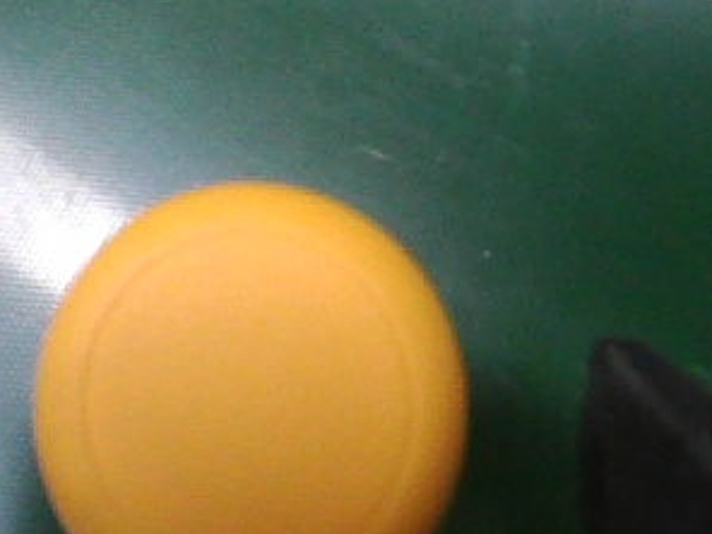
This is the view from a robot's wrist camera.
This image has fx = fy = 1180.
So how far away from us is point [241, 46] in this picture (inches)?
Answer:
7.2
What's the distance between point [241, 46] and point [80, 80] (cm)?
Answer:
2.6
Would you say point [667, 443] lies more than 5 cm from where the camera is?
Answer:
yes
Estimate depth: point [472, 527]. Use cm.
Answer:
17.7
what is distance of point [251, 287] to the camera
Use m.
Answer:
0.116
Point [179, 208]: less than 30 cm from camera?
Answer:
yes
